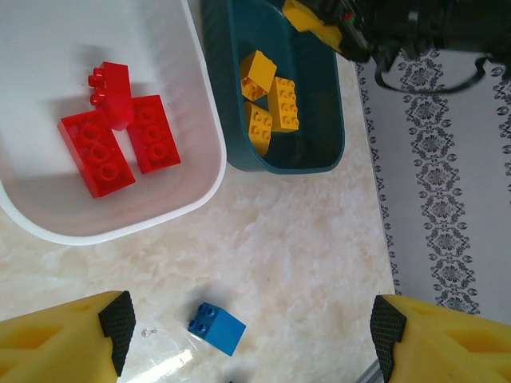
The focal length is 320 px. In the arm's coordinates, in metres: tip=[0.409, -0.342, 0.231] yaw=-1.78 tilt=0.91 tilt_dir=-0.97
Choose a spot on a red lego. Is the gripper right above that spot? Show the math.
Red lego: pixel (89, 139)
Spot straight below the gripper: (77, 266)
Offset right in the image ≈ -0.006 m (measured parallel to the ground, though from here the point appears right of the landing spot)
Offset up in the image ≈ 0.097 m
Image right, in the arm's axes = (cos(yaw), sin(yaw)) = (cos(-1.78), sin(-1.78)) = (-0.208, -0.978)
Image up, in the arm's axes = (-sin(yaw), cos(yaw)) = (0.978, -0.208)
Move = offset right × image right + offset up × image up = -0.006 × (-0.208, -0.978) + 0.097 × (0.978, -0.208) = (0.096, -0.014) m
Target = tip + move = (0.409, -0.342) + (0.096, -0.014) = (0.505, -0.356) m
Length of the move = √(0.096² + (-0.014)²) = 0.097 m
Lined up (within 0.02 m)? 0.097 ≥ 0.02, so no
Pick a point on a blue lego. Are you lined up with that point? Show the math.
Blue lego: pixel (213, 325)
Spot straight below the gripper: (77, 266)
Offset right in the image ≈ 0.111 m
Offset up in the image ≈ -0.055 m
Image right, in the arm's axes = (cos(yaw), sin(yaw)) = (cos(-1.78), sin(-1.78)) = (-0.208, -0.978)
Image up, in the arm's axes = (-sin(yaw), cos(yaw)) = (0.978, -0.208)
Move = offset right × image right + offset up × image up = 0.111 × (-0.208, -0.978) + (-0.055) × (0.978, -0.208) = (-0.077, -0.097) m
Target = tip + move = (0.409, -0.342) + (-0.077, -0.097) = (0.332, -0.439) m
Length of the move = √((-0.077)² + (-0.097)²) = 0.124 m
Lined up (within 0.02 m)? 0.124 ≥ 0.02, so no
